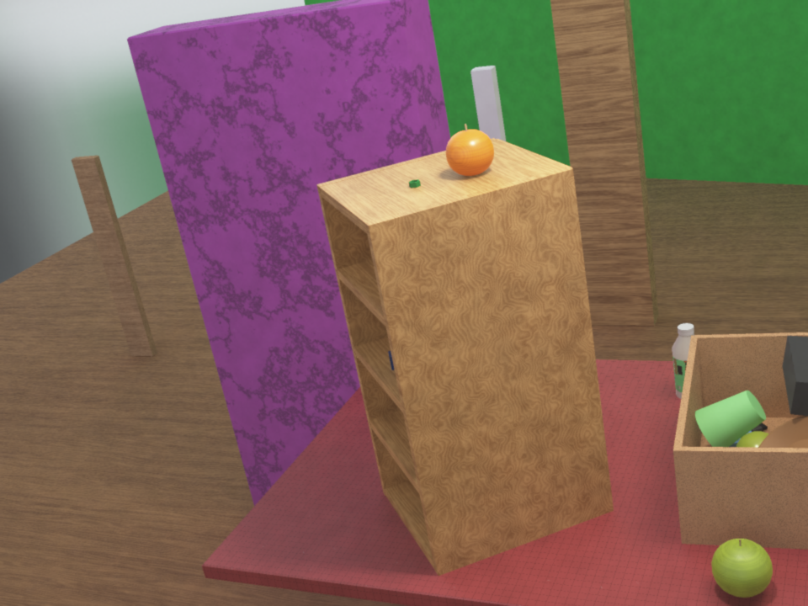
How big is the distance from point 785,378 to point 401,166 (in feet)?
2.43

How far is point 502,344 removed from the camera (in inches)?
61.32

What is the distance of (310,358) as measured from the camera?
9.116 ft

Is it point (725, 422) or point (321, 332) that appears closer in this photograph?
point (725, 422)

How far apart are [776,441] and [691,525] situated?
219 millimetres

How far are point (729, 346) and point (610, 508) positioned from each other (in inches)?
15.35

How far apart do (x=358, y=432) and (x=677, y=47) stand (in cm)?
373.7

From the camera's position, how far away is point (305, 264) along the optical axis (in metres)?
2.66

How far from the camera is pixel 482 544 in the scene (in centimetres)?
165.9

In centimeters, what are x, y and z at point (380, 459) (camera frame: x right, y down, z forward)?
(-4.2, 28.3, 186.3)

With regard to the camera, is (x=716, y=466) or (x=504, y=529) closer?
(x=716, y=466)

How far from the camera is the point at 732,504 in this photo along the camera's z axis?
1.56 metres

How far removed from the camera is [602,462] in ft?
5.54

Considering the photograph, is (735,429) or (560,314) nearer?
(560,314)

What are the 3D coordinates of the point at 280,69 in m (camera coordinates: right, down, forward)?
(-0.293, -0.556, 2.449)

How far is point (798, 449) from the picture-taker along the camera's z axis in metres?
1.50

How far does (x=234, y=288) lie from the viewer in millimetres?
2782
